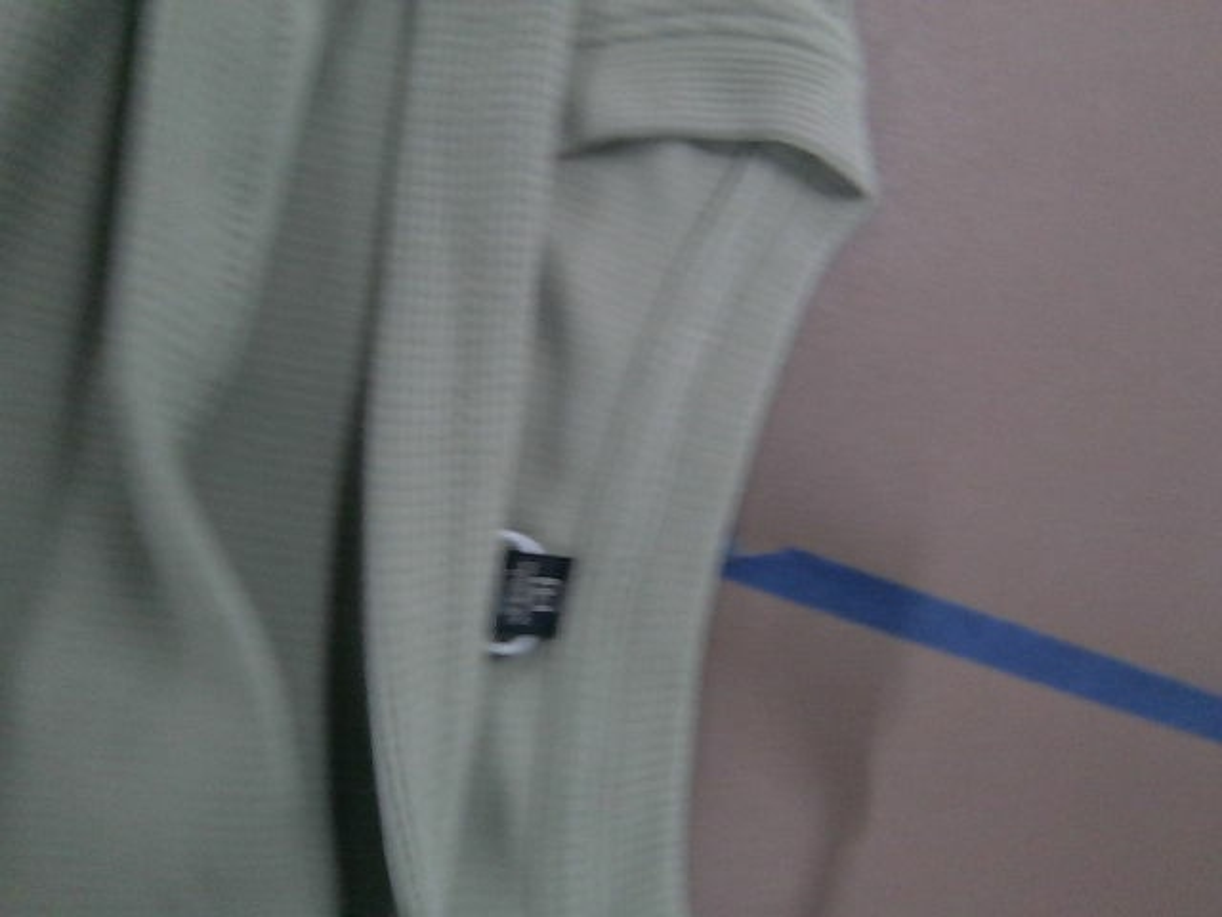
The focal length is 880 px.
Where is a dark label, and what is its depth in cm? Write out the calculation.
Pixel: (531, 593)
Opposite edges: (526, 636), (539, 555)
Apparent size = √((539 - 526)² + (636 - 555)²) = 82 px
Actual size ≈ 1.4 cm
Distance = focal length × actual size / apparent size = 880 × 1.4 / 82 = 15.0 cm
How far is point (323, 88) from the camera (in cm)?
14.8
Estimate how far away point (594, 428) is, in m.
0.153
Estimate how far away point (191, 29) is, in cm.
14.3
